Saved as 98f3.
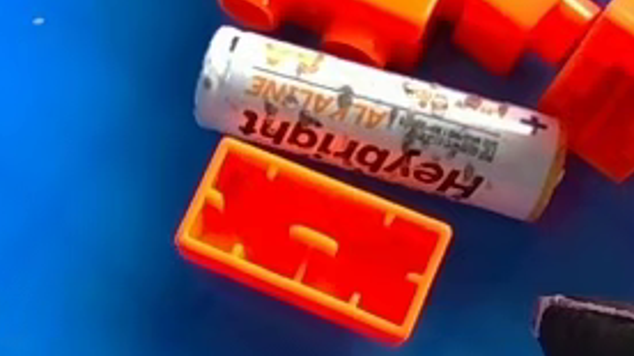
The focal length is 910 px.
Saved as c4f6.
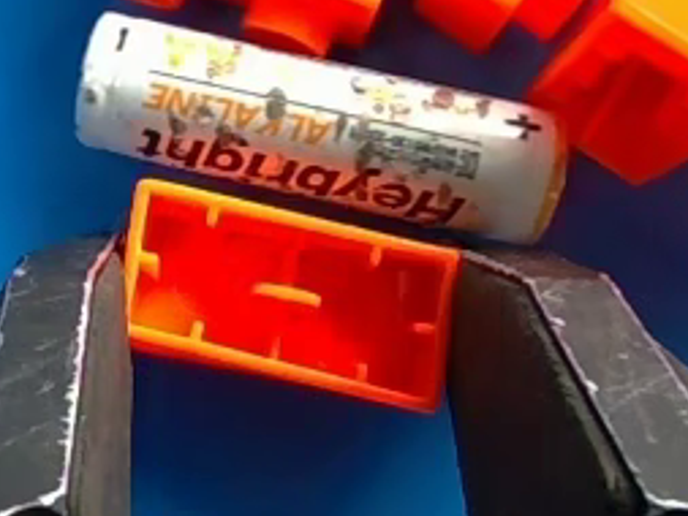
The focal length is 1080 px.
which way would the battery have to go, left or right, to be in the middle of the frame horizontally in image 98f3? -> left
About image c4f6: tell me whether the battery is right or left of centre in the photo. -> left
